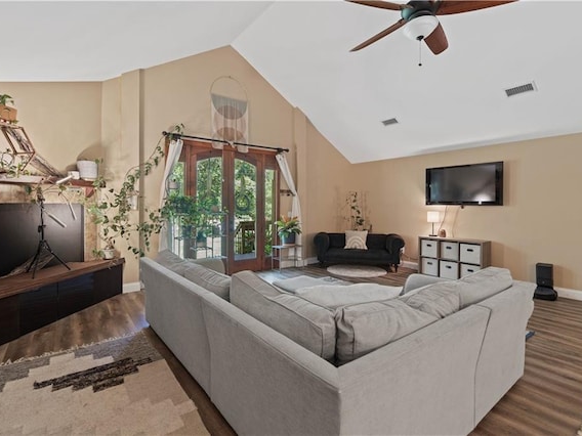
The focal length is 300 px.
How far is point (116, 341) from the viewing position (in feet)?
8.82

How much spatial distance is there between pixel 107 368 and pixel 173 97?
4034mm

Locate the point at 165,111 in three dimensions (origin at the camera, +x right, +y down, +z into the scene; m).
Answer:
(-2.00, -1.70, 4.69)

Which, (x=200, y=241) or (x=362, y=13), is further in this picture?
(x=200, y=241)

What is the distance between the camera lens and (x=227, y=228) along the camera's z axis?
216 inches

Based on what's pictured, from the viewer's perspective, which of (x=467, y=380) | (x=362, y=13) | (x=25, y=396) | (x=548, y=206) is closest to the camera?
(x=467, y=380)

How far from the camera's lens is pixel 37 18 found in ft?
7.42

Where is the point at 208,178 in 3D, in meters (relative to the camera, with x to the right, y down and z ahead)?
(-1.47, -0.70, 5.24)

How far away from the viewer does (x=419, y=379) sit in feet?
3.97

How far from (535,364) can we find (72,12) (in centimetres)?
467

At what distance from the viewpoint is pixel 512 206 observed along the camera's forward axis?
495cm

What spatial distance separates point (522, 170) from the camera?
485cm

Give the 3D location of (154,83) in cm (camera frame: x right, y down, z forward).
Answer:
(-212, -208, 454)

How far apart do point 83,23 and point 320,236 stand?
16.0ft

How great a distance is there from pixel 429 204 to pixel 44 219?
20.2ft

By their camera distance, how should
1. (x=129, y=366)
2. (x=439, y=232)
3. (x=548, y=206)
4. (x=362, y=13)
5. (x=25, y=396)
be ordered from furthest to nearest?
(x=439, y=232), (x=548, y=206), (x=362, y=13), (x=129, y=366), (x=25, y=396)

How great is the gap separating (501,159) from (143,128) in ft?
18.9

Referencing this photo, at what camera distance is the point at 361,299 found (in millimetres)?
2140

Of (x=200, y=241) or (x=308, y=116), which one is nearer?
(x=200, y=241)

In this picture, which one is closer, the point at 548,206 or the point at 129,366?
the point at 129,366

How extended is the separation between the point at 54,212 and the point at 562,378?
17.4 feet

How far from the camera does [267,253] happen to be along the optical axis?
240 inches

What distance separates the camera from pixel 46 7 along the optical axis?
2173 mm
